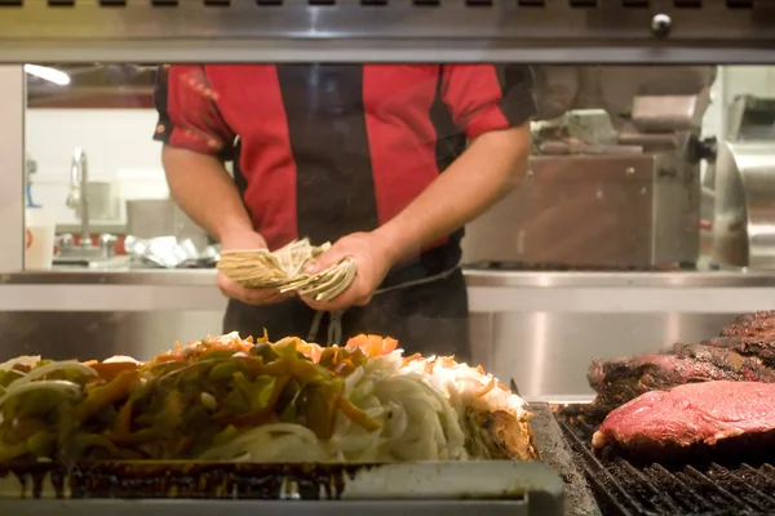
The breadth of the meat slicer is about 0.55 m.
